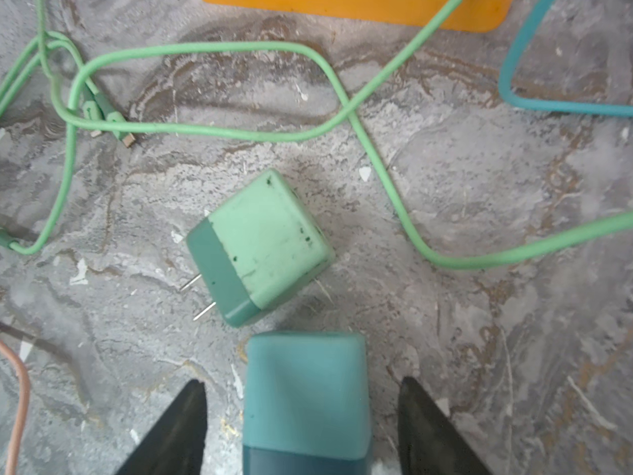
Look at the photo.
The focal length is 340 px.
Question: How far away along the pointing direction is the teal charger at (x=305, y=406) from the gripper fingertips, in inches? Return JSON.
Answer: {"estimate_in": 0.3}

